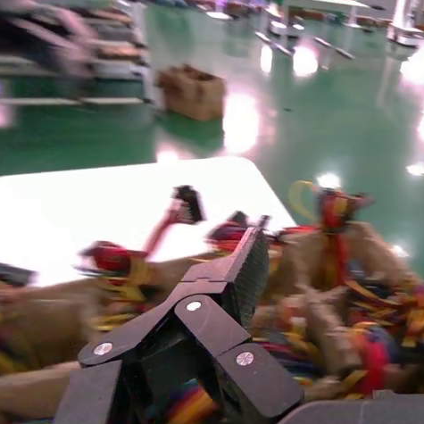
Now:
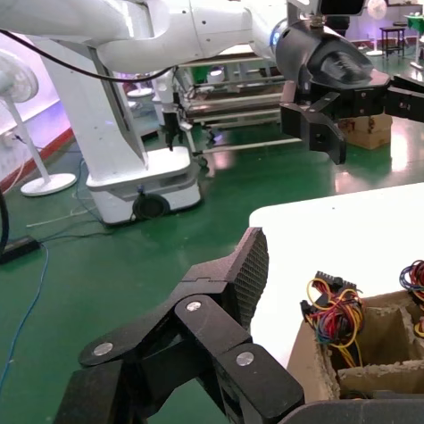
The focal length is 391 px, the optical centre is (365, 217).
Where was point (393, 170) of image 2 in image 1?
[225, 144]
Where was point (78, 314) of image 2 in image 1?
out of view
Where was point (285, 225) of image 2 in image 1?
[36, 199]
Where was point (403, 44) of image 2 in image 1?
[251, 11]
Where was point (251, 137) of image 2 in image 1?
[39, 90]
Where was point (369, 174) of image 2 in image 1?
[198, 147]
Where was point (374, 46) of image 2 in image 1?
[218, 8]
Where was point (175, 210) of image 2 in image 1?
out of view
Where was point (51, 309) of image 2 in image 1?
out of view
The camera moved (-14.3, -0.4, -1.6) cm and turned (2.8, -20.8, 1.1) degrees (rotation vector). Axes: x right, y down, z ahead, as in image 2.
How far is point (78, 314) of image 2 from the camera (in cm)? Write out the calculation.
In image 1: out of view, so can't triangulate
Depth by eye ~ 153.1 cm
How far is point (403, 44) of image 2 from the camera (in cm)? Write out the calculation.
In image 1: (251, 11)
Lens distortion: small
Corrected for the turn = (251, 11) rotated by (-2.8, 20.8, -1.1) degrees = (394, 43)
Shift in x = 394 - 403 = -9 px, too small to triangulate
Depth by eye ~ 513.4 cm
